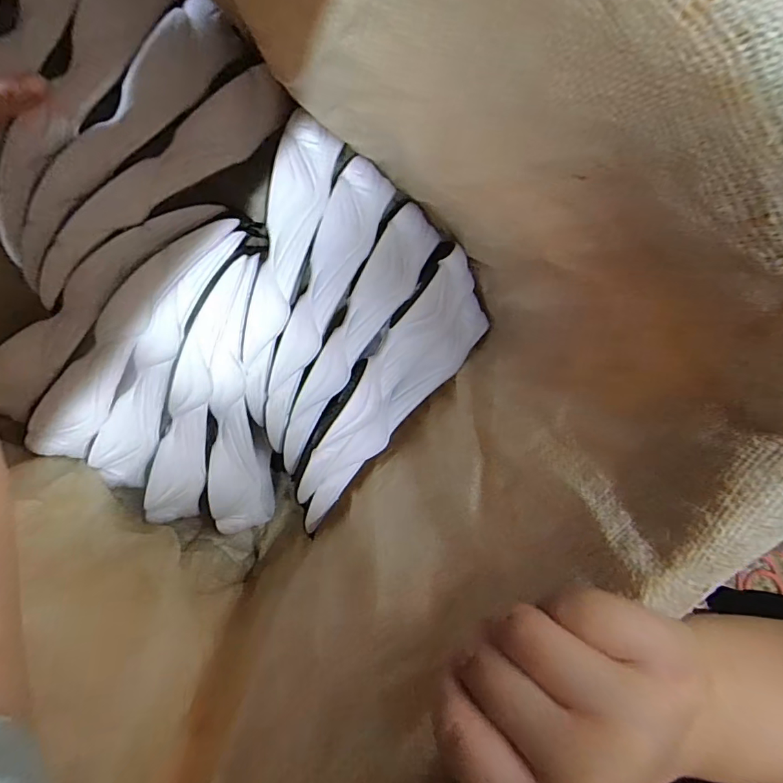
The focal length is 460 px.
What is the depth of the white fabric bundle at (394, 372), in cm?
43.3
